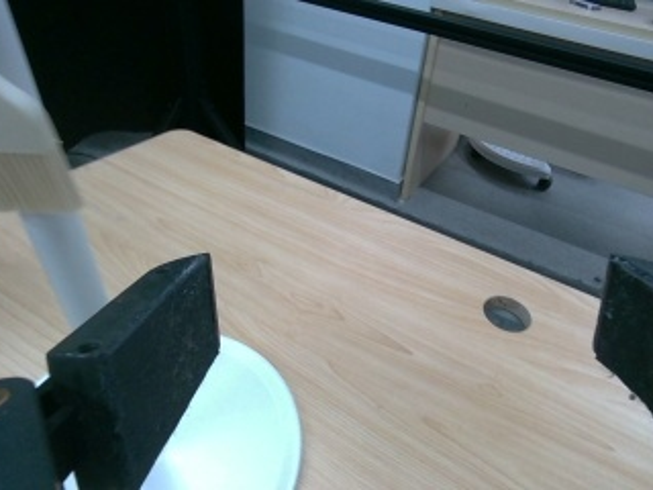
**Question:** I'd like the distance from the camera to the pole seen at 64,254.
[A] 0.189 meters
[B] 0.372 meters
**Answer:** [A] 0.189 meters

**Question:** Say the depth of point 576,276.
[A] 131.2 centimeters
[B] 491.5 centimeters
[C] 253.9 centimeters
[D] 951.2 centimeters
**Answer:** [A] 131.2 centimeters

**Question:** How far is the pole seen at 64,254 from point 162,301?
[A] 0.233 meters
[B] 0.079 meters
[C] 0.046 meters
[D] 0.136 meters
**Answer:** [D] 0.136 meters

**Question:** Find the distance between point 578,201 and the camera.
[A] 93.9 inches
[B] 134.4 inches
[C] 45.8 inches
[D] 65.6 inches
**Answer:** [D] 65.6 inches

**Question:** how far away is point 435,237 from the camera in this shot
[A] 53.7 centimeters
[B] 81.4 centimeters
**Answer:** [A] 53.7 centimeters

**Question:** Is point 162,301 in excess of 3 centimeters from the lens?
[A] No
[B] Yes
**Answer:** [B] Yes

